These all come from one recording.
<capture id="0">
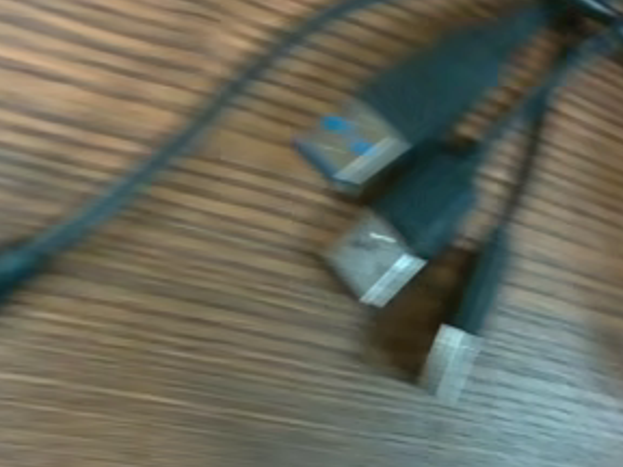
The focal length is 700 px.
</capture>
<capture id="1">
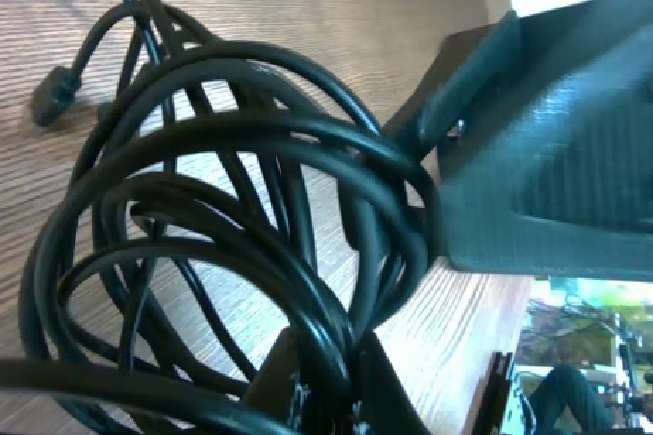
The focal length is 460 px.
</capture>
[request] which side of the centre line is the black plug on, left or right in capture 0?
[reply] Right
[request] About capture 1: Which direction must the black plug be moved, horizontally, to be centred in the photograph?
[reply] Right
